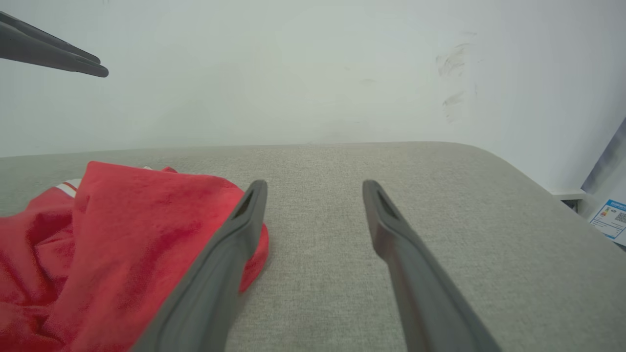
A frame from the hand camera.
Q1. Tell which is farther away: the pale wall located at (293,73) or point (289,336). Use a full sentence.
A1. Checking the pale wall located at (293,73) against point (289,336), the farther from the camera turns out to be the pale wall located at (293,73).

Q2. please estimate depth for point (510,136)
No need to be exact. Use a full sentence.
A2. Seen from the camera, point (510,136) lies at a depth of 0.62 m.

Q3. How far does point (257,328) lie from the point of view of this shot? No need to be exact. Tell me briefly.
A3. Point (257,328) is at a depth of 0.16 m.

